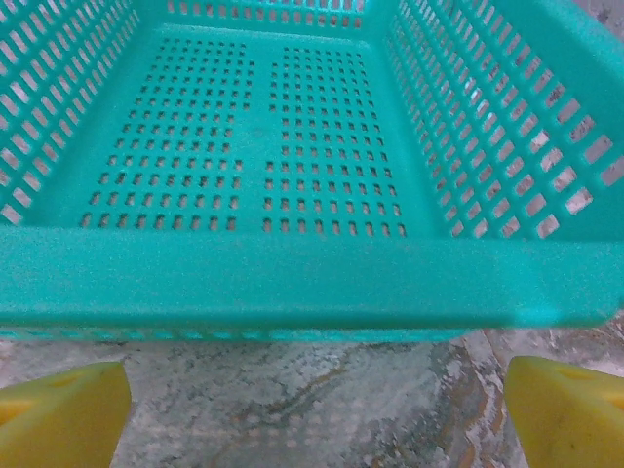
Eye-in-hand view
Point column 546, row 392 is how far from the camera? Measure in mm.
roughly 79 millimeters
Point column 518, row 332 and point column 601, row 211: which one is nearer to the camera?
point column 601, row 211
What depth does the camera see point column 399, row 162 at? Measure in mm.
roughly 238 millimeters
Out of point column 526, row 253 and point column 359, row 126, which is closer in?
point column 526, row 253
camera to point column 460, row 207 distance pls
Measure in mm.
roughly 185 millimeters
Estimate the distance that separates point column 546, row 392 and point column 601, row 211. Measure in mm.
roughly 64 millimeters
